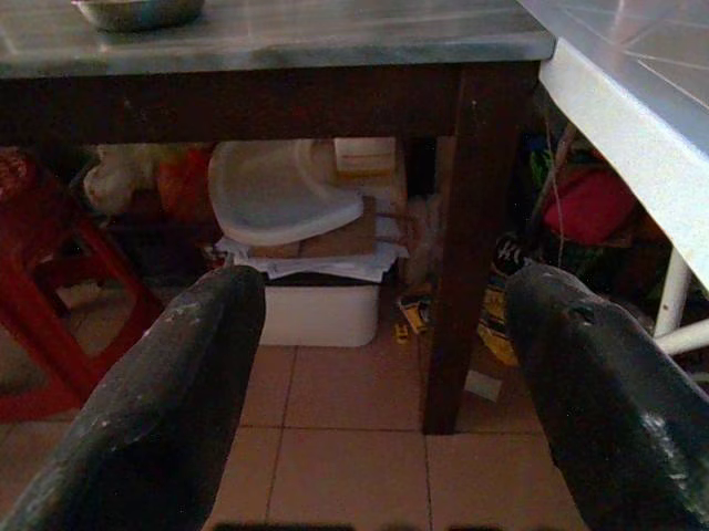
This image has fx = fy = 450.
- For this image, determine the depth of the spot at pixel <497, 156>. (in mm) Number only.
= 443
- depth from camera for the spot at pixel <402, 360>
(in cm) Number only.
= 97.8
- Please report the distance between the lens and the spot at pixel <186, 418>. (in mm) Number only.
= 62
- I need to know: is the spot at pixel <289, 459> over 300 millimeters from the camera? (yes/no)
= yes
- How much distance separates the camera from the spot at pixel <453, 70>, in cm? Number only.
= 38.8
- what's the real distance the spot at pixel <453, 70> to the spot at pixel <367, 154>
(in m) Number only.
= 0.583
